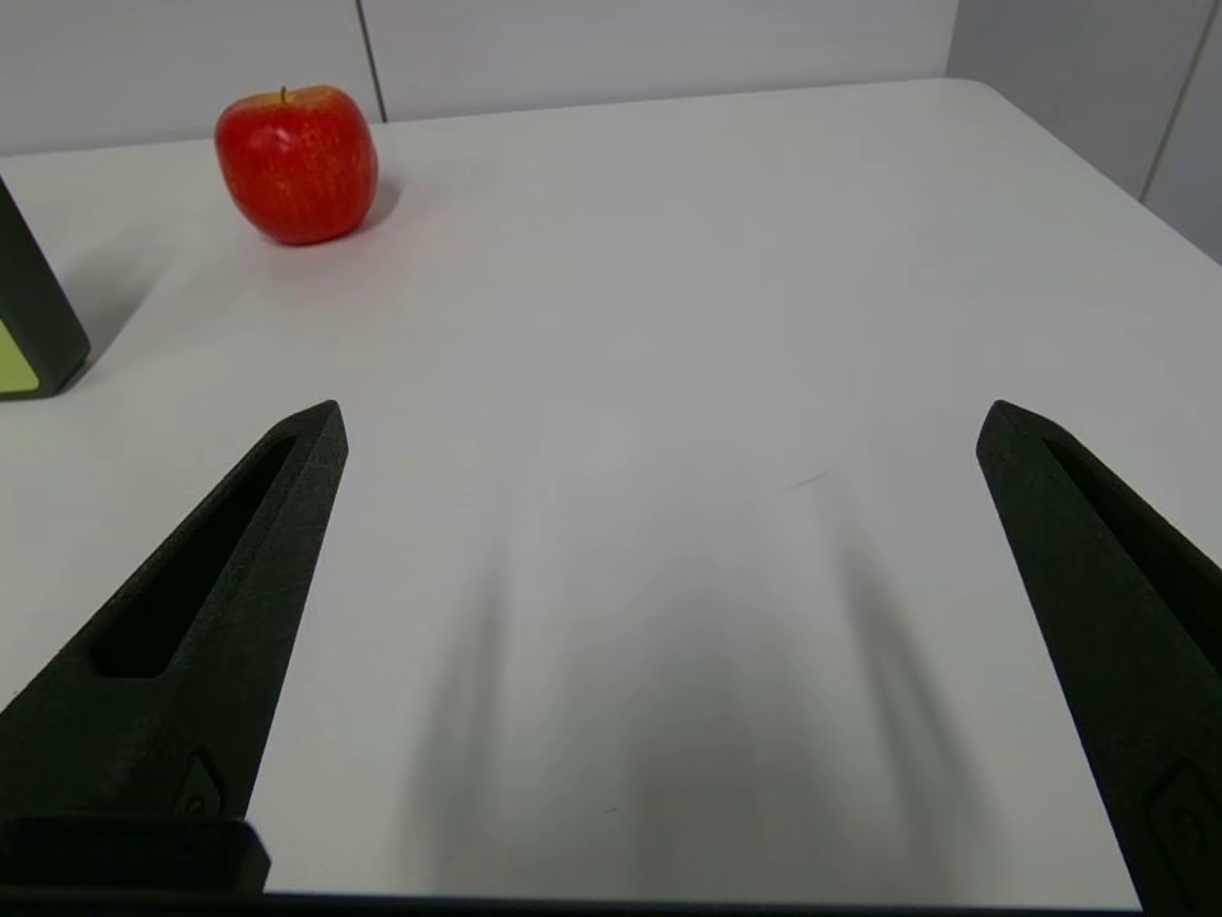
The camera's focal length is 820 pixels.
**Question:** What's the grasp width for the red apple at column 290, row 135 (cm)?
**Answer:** I'd estimate 7.7 cm.

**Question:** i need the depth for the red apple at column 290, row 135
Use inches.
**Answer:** I'd estimate 15.8 in.

